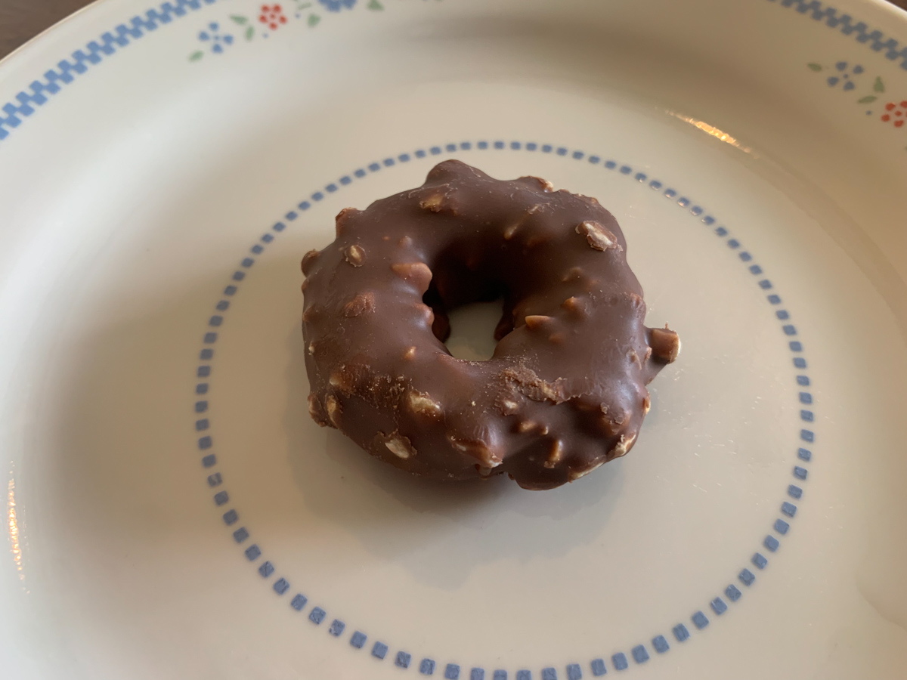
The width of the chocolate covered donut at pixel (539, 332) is 62 mm.
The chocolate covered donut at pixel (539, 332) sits 139 mm from the camera.
